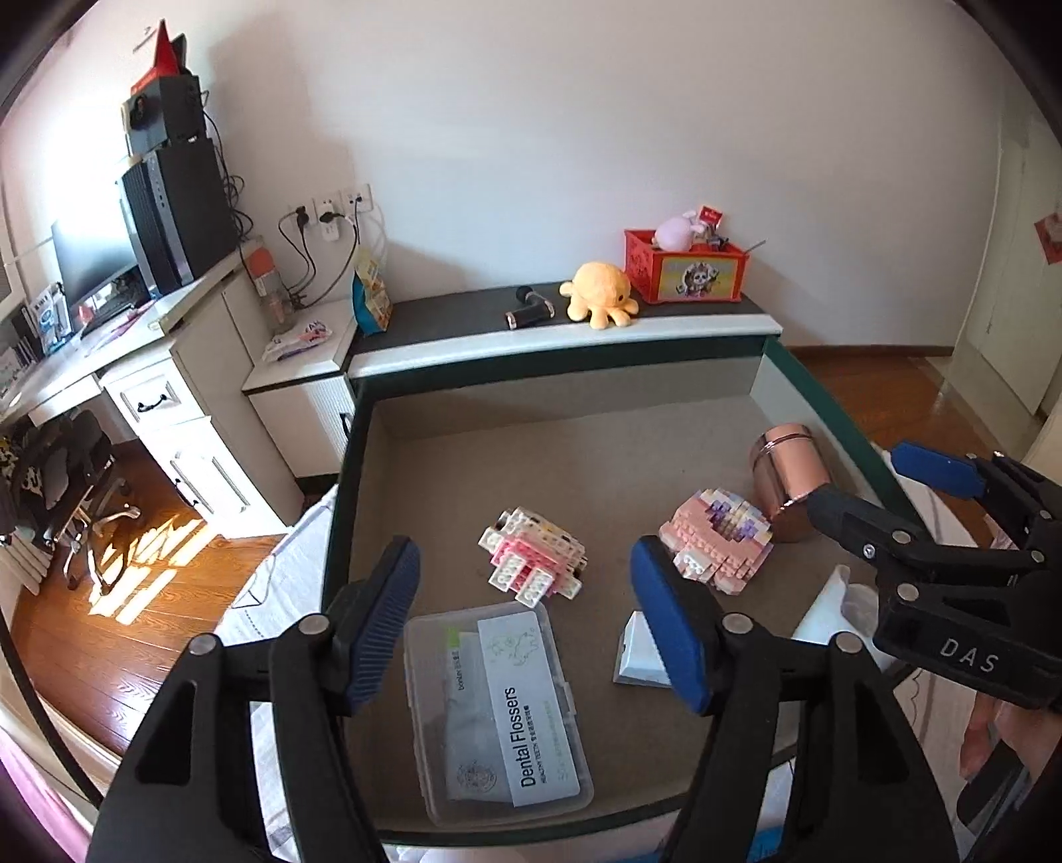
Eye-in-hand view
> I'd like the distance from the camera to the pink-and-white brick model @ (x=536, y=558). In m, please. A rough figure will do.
About 0.17 m
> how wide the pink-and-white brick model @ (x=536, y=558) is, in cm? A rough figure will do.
About 5 cm
